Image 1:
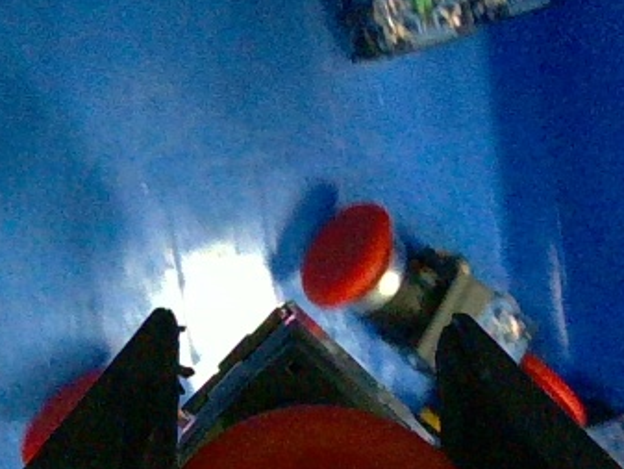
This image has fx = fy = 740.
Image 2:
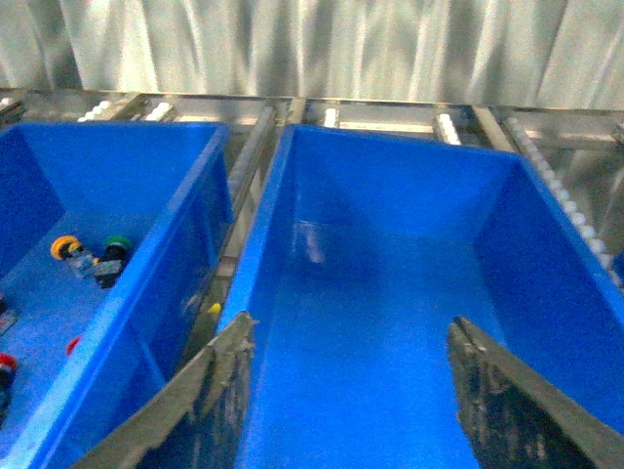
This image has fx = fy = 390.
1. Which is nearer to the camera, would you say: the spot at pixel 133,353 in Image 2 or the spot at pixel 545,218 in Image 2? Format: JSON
{"estimate": "spot at pixel 133,353 in Image 2"}
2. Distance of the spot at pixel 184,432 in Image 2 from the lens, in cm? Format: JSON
{"estimate_cm": 6.3}
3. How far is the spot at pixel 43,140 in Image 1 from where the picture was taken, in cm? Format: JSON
{"estimate_cm": 21.3}
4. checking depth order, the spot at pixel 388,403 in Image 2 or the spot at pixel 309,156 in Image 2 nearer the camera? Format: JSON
{"estimate": "spot at pixel 388,403 in Image 2"}
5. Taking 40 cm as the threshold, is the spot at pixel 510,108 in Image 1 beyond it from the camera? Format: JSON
{"estimate": false}
